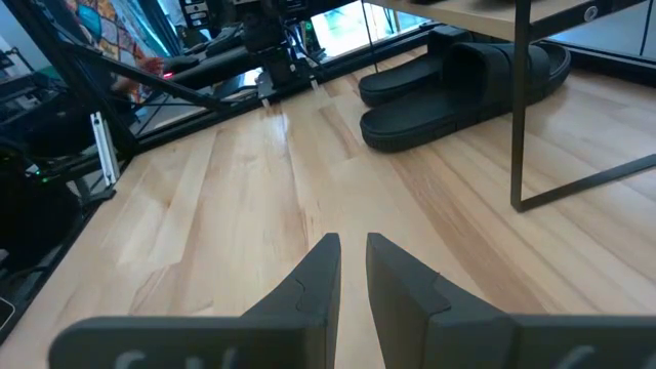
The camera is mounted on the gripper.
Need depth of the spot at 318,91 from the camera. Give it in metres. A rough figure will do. approx. 0.67 m
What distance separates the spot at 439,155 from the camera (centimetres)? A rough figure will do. approx. 37 cm
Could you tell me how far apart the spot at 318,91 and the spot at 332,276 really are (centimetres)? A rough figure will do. approx. 63 cm
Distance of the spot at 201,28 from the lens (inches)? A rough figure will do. approx. 19 in
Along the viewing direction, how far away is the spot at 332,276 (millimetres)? approx. 75 mm
